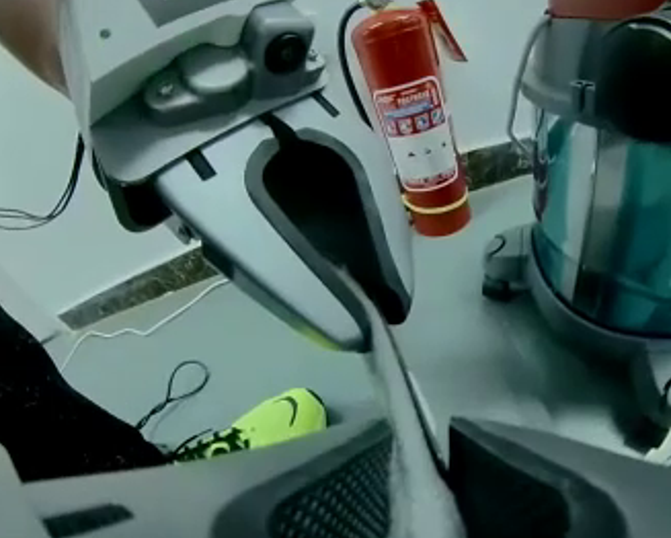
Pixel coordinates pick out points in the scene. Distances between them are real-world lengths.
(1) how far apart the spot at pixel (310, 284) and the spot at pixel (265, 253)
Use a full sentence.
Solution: The spot at pixel (310, 284) and the spot at pixel (265, 253) are 19 millimetres apart.
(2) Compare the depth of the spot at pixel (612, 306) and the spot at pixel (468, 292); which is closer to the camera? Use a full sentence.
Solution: Between the spot at pixel (612, 306) and the spot at pixel (468, 292), the one more in the foreground is the spot at pixel (612, 306).
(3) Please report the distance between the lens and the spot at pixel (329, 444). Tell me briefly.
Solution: The spot at pixel (329, 444) sits 89 millimetres from the camera.
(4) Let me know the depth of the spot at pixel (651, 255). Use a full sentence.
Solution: Seen from the camera, the spot at pixel (651, 255) lies at a depth of 168 millimetres.
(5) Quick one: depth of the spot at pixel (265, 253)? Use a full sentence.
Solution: The photo places the spot at pixel (265, 253) at a depth of 112 millimetres.
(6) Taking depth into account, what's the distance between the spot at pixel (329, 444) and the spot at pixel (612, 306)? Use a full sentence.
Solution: The direct distance between the spot at pixel (329, 444) and the spot at pixel (612, 306) works out to 310 millimetres.
